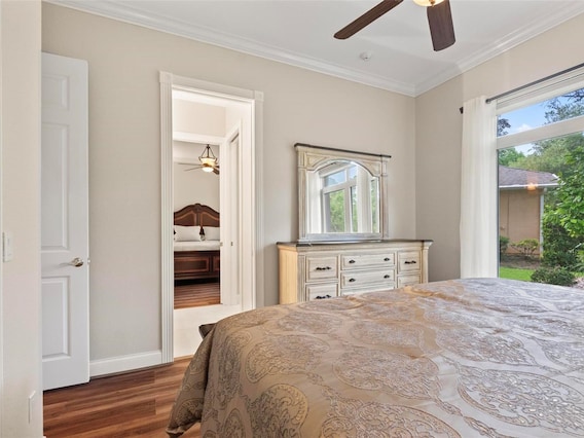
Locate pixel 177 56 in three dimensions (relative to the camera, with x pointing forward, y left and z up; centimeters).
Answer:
(286, 100, 143)

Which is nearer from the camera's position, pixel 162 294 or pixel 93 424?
pixel 93 424

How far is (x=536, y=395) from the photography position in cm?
65

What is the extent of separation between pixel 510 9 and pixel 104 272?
151 inches

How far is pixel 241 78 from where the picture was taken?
3.10 meters

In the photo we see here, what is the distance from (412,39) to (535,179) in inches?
67.9

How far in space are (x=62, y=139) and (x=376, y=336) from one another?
2.50 metres

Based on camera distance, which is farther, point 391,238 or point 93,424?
point 391,238

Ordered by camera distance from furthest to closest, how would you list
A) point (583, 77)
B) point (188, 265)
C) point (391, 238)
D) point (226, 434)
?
point (188, 265)
point (391, 238)
point (583, 77)
point (226, 434)

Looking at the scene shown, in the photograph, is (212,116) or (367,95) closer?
(367,95)

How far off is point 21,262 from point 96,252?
124 centimetres

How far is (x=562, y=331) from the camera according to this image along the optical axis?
1051 millimetres

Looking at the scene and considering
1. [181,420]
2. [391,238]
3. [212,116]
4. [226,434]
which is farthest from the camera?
[212,116]

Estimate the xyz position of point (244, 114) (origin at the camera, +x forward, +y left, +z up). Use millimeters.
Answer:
(3467, 505, 1117)

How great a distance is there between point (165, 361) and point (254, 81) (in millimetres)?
2658

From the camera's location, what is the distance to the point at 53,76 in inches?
91.4

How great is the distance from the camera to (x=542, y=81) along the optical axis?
2.63m

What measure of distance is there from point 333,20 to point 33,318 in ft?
9.47

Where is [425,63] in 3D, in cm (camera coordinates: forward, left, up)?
(339, -143, 167)

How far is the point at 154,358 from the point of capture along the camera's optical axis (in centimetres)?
270

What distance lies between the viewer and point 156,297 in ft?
9.01

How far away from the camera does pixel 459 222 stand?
3412 millimetres

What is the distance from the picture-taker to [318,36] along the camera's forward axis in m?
2.96
